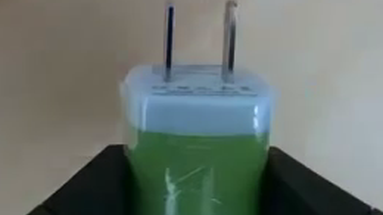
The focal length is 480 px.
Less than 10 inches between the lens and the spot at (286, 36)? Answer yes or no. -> Yes
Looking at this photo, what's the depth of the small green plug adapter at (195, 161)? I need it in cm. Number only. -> 9.4
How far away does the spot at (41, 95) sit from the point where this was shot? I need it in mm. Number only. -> 120
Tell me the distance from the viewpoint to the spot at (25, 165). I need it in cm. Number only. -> 12.4
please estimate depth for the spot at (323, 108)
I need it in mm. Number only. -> 152
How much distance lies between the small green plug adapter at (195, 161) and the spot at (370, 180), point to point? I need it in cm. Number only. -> 9.5
